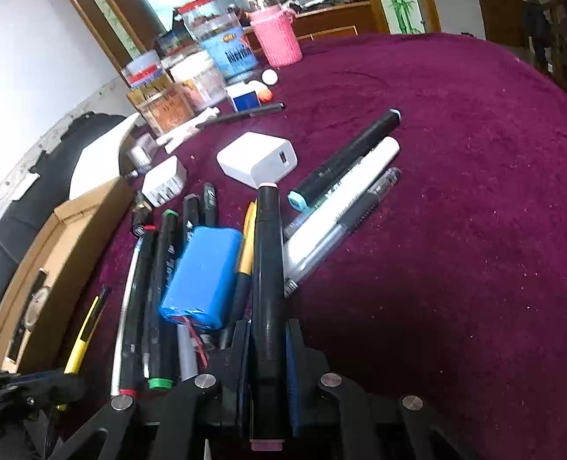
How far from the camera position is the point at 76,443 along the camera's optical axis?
0.116 ft

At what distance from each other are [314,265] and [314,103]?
24.4 cm

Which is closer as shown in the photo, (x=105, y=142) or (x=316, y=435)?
(x=316, y=435)

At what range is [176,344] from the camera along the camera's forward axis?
139mm

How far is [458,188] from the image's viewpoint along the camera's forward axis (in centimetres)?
15.9

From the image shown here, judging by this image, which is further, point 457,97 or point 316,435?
point 457,97

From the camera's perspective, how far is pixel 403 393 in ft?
0.309

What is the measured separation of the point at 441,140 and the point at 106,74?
204.7cm

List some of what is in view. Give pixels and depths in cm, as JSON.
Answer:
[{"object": "black marker", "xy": [267, 263], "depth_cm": 13.1}, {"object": "blue battery pack", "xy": [204, 278], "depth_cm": 14.0}, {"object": "pink cup", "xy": [277, 36], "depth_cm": 45.8}]

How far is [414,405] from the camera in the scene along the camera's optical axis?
59 mm

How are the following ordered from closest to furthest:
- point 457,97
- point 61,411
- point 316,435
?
point 316,435, point 61,411, point 457,97

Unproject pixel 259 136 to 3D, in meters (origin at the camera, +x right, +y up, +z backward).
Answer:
(-0.021, 0.086, -0.236)

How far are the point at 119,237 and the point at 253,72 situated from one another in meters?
0.452

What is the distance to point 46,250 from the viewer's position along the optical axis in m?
0.315

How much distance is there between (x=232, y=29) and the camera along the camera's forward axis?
441mm

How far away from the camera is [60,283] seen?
0.185m

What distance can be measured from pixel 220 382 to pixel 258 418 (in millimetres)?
26

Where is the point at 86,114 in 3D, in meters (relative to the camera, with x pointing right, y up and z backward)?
(-1.131, 0.732, -1.189)
